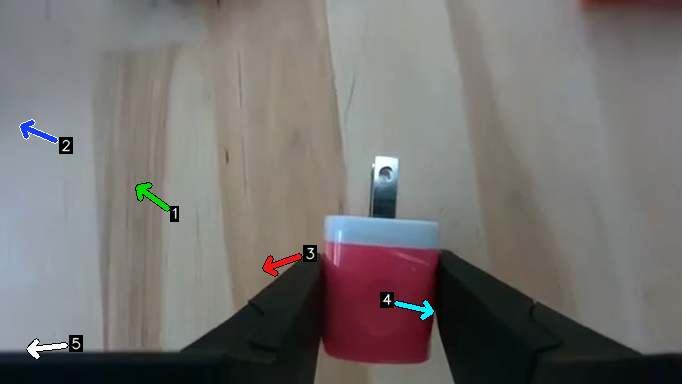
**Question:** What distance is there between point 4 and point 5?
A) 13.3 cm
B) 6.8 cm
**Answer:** A

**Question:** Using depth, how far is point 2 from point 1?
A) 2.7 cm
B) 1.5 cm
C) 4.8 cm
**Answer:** C

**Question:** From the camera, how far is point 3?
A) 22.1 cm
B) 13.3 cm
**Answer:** B

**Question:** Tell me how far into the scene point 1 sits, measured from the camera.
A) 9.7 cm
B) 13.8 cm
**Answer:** B

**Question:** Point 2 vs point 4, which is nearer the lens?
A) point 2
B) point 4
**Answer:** B

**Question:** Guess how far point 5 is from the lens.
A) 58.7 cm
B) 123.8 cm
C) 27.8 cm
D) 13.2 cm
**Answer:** D

